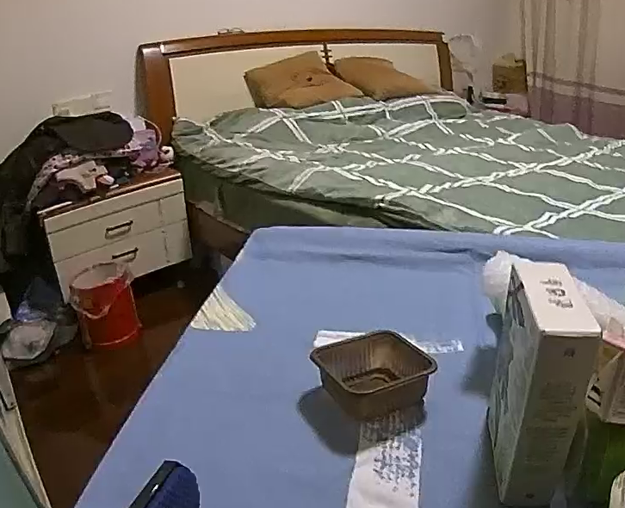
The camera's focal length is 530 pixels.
**Find the distance between pixel column 18, row 80 and the camera. (Unit: metres) Round it. Reply in plain English.**
That's 1.9 m.

**Is pixel column 504, row 241 at a shallower depth than pixel column 392, row 122?**
yep

**Tell me how far into the scene pixel column 246, row 283 sits, measured from the camera. (Unit: metres) Round it. Reply in plain English.**
Pixel column 246, row 283 sits about 0.5 m away.

**Let me know the depth of pixel column 220, row 443. (Unit: metres) Round it. Reply in plain English.**
Estimated at 0.3 m.

**Depth to pixel column 401, row 19, please. (Unit: metres) Round it. Reply in plain English.**
Depth: 2.9 m.

**Checking: how far is pixel column 114, row 143 from my camera right now? (Unit: metres) Round it. Reply in plain English.**
Roughly 1.9 m from the viewpoint.

